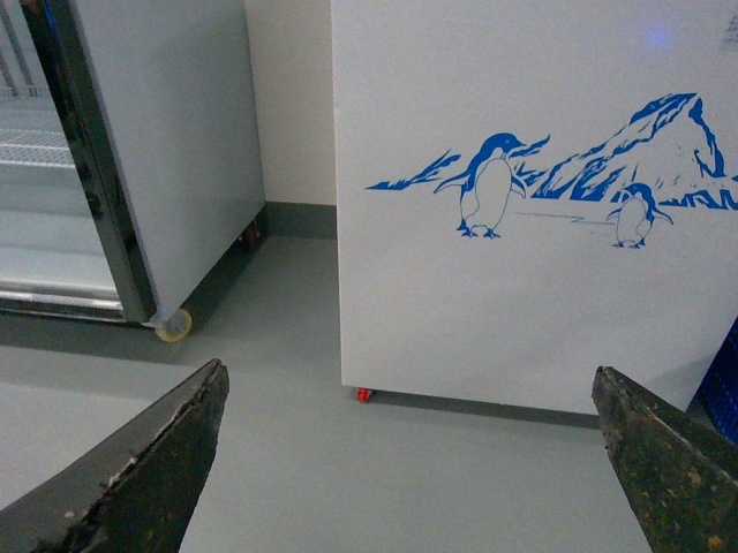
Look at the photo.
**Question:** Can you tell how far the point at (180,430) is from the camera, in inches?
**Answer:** 3.1 in

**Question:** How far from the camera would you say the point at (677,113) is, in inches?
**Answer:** 17.5 in

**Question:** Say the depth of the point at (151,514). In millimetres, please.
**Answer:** 73 mm

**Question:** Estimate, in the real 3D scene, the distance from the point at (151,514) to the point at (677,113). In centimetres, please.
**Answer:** 54.2 cm

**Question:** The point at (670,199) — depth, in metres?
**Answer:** 0.487 m

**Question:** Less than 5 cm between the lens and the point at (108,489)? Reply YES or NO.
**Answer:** NO

